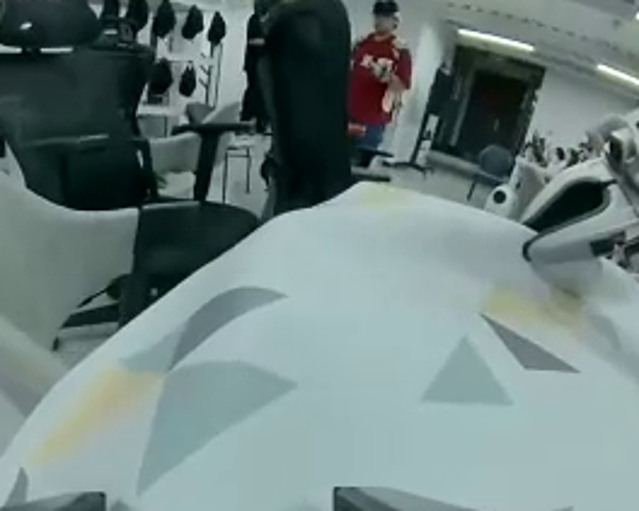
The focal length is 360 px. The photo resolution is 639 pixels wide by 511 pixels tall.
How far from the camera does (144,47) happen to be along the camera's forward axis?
1.726m

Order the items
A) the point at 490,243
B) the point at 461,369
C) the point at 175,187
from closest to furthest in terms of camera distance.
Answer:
the point at 461,369 → the point at 490,243 → the point at 175,187

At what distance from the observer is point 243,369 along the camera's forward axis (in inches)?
5.61

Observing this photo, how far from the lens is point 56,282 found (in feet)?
1.261

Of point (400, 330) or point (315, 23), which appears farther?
point (315, 23)

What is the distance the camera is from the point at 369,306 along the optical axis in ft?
0.670

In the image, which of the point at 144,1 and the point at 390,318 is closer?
the point at 390,318

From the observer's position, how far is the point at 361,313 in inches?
7.73

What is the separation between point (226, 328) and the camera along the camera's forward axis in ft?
0.539

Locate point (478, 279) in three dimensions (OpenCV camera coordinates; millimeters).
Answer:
(124, 17, 285)

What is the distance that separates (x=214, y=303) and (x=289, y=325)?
0.043 m

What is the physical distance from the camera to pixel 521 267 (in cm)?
31.3

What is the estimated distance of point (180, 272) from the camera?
0.711 metres

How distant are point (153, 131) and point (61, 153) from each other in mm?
2233

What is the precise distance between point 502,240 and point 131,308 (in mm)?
586

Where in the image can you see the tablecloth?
[211,490]

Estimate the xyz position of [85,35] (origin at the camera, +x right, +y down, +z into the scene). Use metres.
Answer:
(-0.706, -0.753, 0.959)

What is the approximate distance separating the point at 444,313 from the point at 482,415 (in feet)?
0.249
